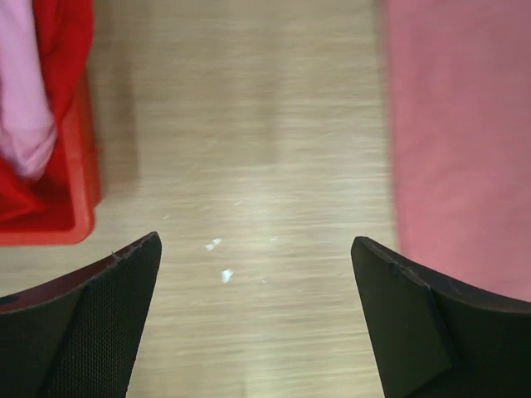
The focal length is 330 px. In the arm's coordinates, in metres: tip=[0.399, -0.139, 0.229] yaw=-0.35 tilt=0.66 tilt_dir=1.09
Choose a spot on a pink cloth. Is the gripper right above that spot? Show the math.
Pink cloth: at (28, 133)
Spot straight below the gripper: (240, 175)
Error right in the picture ≈ -0.170 m
Error up in the picture ≈ 0.046 m
Picture right, in the arm's axes = (cos(yaw), sin(yaw)) = (cos(-0.35), sin(-0.35)) = (0.939, -0.343)
Picture up, in the arm's axes = (-sin(yaw), cos(yaw)) = (0.343, 0.939)
Move = error right × picture right + error up × picture up = -0.170 × (0.939, -0.343) + 0.046 × (0.343, 0.939) = (-0.144, 0.102) m
New position = tip + move = (0.399, -0.139) + (-0.144, 0.102) = (0.255, -0.037) m
Distance to move = √((-0.144)² + 0.102²) = 0.176 m
Lined up (within 0.02 m)? 0.176 ≥ 0.02, so no
